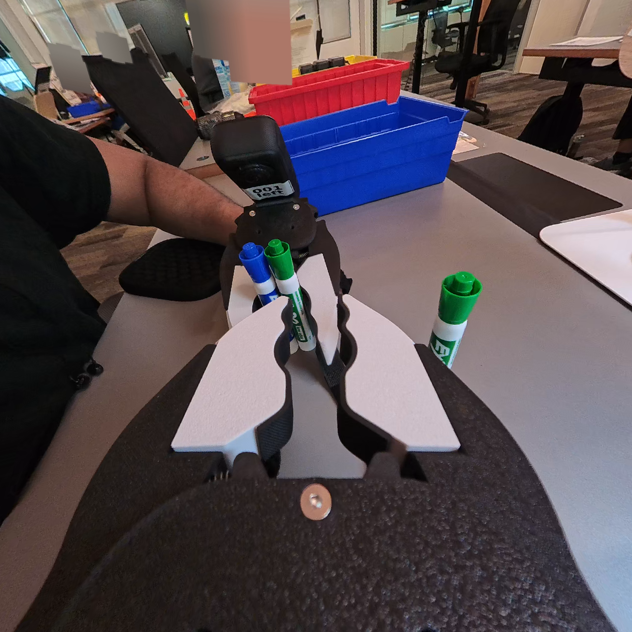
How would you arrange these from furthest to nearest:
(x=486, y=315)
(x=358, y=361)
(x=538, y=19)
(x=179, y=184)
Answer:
(x=538, y=19), (x=179, y=184), (x=486, y=315), (x=358, y=361)

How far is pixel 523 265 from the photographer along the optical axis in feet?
0.989

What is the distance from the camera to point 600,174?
1.331ft

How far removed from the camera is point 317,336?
0.209m

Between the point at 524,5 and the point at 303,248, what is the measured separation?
6.882 metres

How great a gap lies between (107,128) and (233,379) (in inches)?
200.79

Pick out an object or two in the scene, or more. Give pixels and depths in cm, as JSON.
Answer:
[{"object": "strap", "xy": [333, 372], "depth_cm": 22.3}, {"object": "red bin", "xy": [328, 89], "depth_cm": 68.5}, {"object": "blue bin", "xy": [369, 161], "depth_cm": 40.2}]

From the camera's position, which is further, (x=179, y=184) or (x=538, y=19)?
(x=538, y=19)

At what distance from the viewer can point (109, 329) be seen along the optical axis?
13.45 inches

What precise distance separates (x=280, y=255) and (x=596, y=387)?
25.5 centimetres

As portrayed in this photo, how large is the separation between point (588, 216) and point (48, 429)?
25.70 inches

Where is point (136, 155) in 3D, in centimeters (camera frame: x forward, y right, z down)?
(38.6, -26.1, -23.4)

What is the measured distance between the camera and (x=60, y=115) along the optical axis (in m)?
3.164

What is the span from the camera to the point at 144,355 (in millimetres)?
299

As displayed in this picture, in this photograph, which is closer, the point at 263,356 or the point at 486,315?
the point at 263,356

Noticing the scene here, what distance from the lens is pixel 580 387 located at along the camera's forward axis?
203 millimetres

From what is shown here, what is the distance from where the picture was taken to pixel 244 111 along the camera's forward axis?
1.088 m

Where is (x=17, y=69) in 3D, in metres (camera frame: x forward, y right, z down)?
(4.295, -4.834, -3.997)
